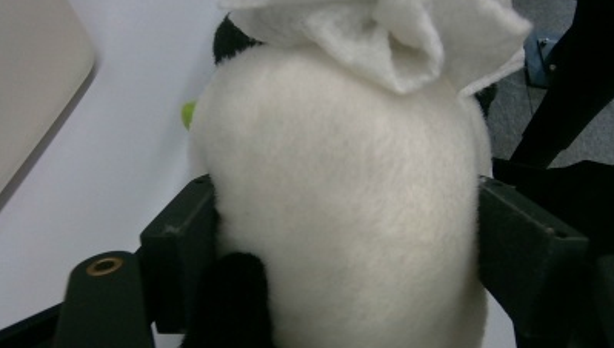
* **distance camera to point <562, 0>:** 1.419 m.
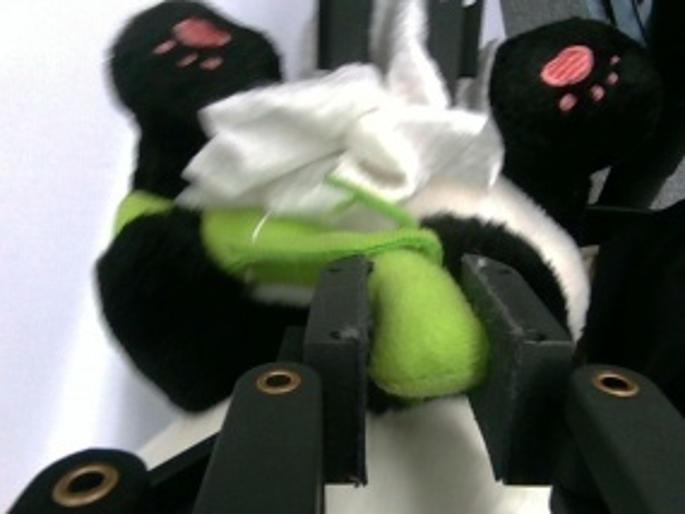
* **distance camera to point <82, 253>:** 0.244 m.
